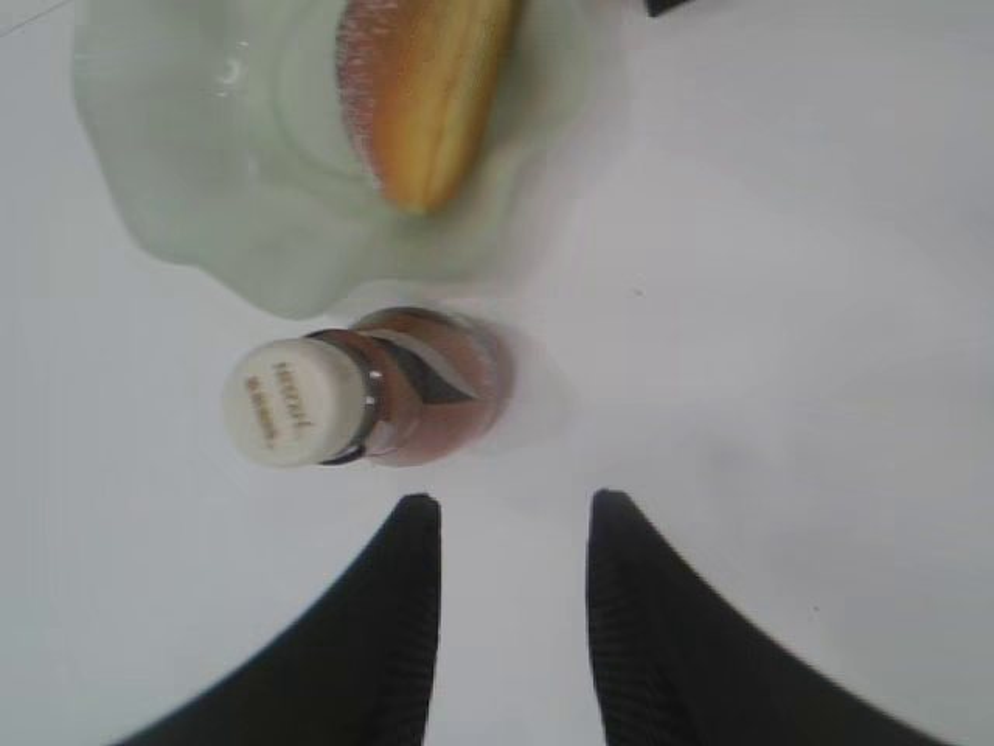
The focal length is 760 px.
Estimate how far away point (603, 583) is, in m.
0.104
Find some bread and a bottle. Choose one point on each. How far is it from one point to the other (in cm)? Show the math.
Bread: pixel (420, 62), depth: about 28.5 cm
Bottle: pixel (398, 389), depth: about 21.5 cm
Offset across the image: about 11.7 cm
Depth offset = 28.5 - 21.5 = 7.0 cm
Straight-line distance = sqrt(offset across the image^2 + depth offset^2) = sqrt(11.7^2 + 7.0^2) = 13.6 cm
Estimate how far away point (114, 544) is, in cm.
38.2
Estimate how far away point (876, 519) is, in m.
0.309
